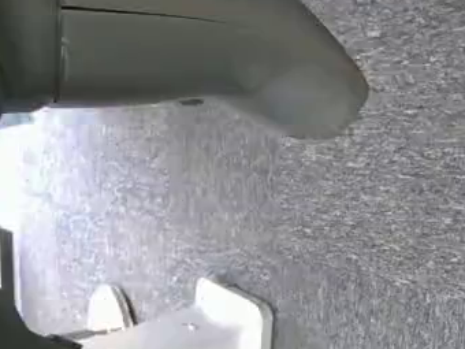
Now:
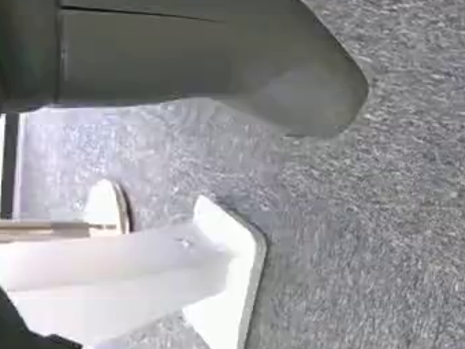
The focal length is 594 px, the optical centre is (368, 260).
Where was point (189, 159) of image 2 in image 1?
[183, 246]
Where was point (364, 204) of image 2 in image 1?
[362, 250]
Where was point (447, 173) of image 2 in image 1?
[438, 201]
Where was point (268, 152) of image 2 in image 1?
[259, 221]
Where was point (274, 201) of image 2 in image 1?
[272, 268]
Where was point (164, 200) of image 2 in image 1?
[165, 292]
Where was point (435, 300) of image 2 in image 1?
[450, 330]
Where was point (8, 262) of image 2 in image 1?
out of view
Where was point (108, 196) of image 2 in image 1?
[109, 300]
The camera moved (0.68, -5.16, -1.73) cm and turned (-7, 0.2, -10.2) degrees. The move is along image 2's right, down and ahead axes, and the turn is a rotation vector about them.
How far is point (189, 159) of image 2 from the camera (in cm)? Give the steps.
Same point in image 1: (183, 246)
Lens distortion: small
With the camera's turn undone = (183, 246) rotated by (7, -0.2, 10.2) degrees = (190, 140)
Parallax in y = 140 - 159 = -19 px
Pixels from centre = 140 - 260 = -120 px
Depth = (focal length * move down - pixels from centre * move ahead) / parallax = (594 * (-5.16) - (-120) * (-1.73)) / (-19) = (-3065.04 - 207.6) / (-19) = -3272.64 / (-19) = 172.2 cm
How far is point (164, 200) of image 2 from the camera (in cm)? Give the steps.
Same point in image 1: (165, 292)
Lens distortion: small
With the camera's turn undone = (165, 292) rotated by (7, -0.2, 10.2) degrees = (166, 183)
Parallax in y = 183 - 200 = -17 px
Pixels from centre = 183 - 260 = -77 px
Depth = (focal length * move down - pixels from centre * move ahead) / parallax = (594 * (-5.16) - (-77) * (-1.73)) / (-17) = (-3065.04 - 133.21) / (-17) = -3198.25 / (-17) = 188.1 cm
